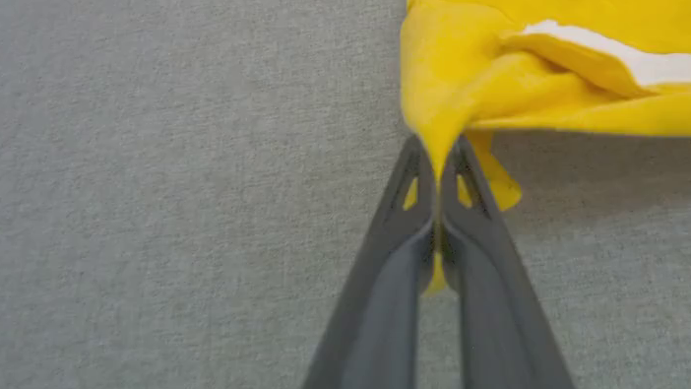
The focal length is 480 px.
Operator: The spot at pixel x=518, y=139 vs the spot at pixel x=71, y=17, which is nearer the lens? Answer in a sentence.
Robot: Of the spot at pixel x=71, y=17 and the spot at pixel x=518, y=139, the one nearer the lens is the spot at pixel x=518, y=139.
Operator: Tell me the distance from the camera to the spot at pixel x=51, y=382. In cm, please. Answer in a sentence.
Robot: The camera's distance to the spot at pixel x=51, y=382 comes out to 19.1cm.
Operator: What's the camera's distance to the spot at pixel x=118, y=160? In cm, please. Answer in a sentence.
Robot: The estimated depth of the spot at pixel x=118, y=160 from the camera is 23.0cm.
